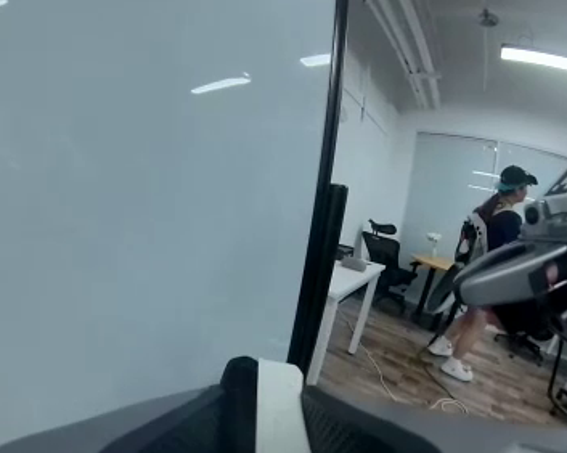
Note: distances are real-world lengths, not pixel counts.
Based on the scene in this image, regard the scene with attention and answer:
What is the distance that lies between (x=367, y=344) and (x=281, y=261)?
87.31 inches

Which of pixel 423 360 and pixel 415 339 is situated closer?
pixel 423 360

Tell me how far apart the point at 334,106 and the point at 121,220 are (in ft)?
0.652

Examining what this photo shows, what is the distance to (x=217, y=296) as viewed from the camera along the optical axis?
14.5 centimetres

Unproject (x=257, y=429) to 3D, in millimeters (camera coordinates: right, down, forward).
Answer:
(-8, 79, 74)

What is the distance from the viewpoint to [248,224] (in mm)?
157

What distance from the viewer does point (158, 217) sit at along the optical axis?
4.16 inches

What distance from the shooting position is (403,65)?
93.77 inches

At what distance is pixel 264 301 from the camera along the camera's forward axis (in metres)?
0.187

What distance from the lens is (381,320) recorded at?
98.69 inches

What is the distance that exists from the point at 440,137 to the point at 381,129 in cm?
104.0

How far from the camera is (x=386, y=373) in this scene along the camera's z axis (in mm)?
1635

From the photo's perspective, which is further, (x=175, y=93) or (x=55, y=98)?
(x=175, y=93)

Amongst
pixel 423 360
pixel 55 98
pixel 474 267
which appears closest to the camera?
pixel 55 98

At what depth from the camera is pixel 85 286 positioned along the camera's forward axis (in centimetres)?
8.0

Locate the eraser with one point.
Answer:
(277, 439)

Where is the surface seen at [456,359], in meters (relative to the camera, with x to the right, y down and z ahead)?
(1.641, 1.140, 1.798)

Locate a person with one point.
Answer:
[506, 227]

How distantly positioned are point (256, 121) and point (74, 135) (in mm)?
100
